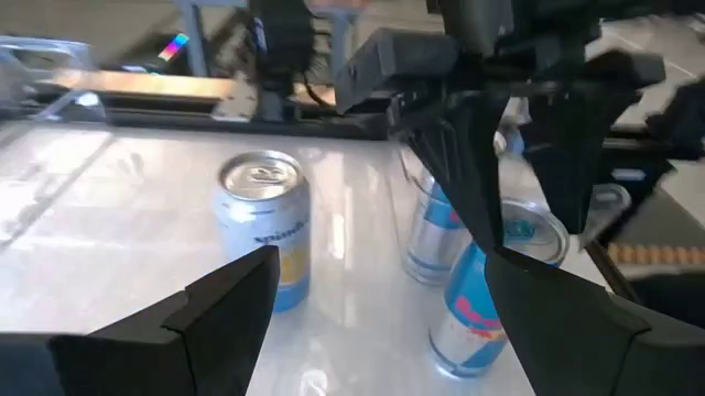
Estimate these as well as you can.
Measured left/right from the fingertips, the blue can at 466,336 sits 6.1 cm right.
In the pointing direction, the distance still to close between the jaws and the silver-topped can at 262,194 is 11.2 cm.
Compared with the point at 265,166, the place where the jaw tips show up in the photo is lower.
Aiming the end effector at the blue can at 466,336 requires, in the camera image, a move down.
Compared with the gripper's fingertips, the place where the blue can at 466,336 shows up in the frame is lower.
